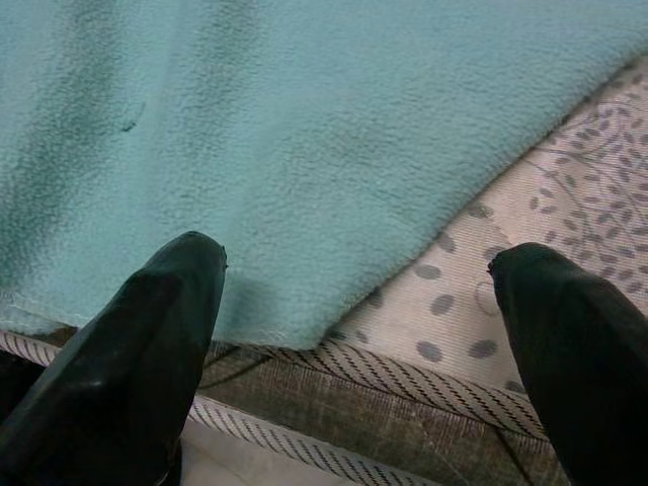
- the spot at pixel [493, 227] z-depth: 140 mm
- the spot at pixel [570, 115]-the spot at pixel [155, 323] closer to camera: The spot at pixel [155, 323]
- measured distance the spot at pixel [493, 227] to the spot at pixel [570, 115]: 55 mm
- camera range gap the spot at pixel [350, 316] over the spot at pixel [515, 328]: 43 mm
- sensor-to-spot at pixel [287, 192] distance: 135 mm
